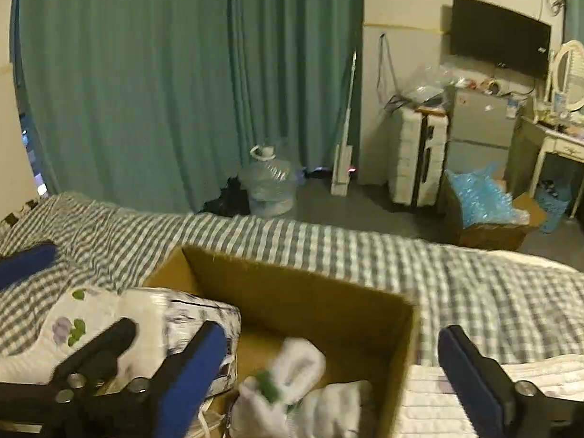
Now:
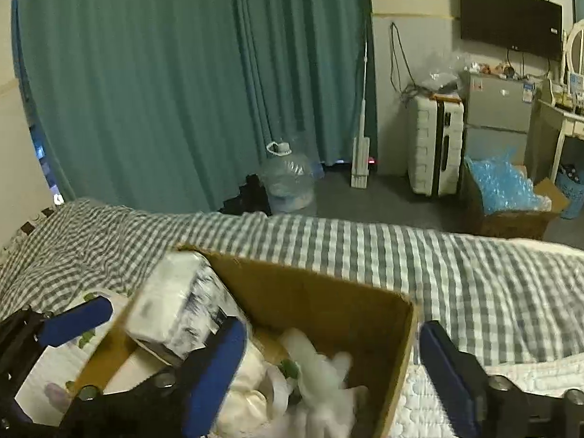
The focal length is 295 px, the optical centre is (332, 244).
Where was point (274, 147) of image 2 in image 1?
[257, 152]
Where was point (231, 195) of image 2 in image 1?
[212, 197]
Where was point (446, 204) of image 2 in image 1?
[424, 214]
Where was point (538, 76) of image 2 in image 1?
[523, 94]
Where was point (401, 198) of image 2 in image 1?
[380, 207]
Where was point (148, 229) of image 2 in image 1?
[138, 227]
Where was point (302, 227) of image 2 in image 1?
[296, 232]
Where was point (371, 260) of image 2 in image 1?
[363, 266]
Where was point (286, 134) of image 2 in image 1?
[270, 139]
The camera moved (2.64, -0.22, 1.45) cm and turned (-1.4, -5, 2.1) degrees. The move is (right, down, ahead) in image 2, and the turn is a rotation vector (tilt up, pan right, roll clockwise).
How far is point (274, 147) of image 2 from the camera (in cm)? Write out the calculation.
In image 1: (257, 152)
Lens distortion: too large to triangulate
Depth: about 151.6 cm
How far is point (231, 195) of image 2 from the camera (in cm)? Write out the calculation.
In image 1: (212, 197)
Lens distortion: too large to triangulate
Depth: about 189.0 cm
